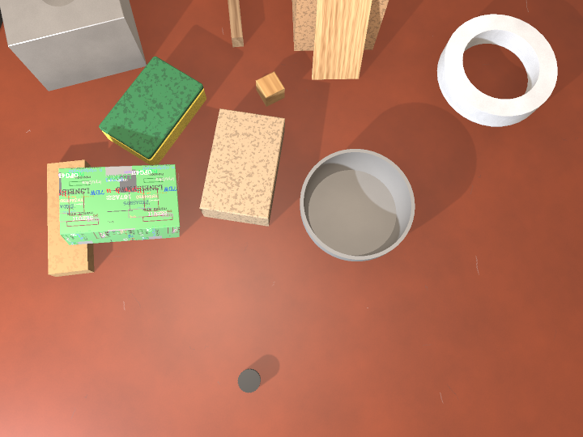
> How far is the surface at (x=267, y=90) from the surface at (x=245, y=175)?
92 millimetres
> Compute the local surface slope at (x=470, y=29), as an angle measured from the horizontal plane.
0 deg
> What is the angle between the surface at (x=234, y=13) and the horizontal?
0 deg
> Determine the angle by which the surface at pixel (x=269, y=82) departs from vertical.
90 deg
